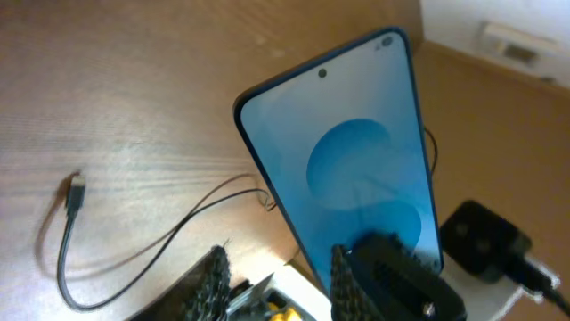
What is the remaining forward travel for the fingers to reach the phone?
A: 23 millimeters
B: 46 millimeters
-> B
Determine the lateral and vertical displacement of the end effector required to align it with the phone in the gripper's own frame.
A: right 19 millimeters and up 34 millimeters
B: right 19 millimeters and down 34 millimeters
-> A
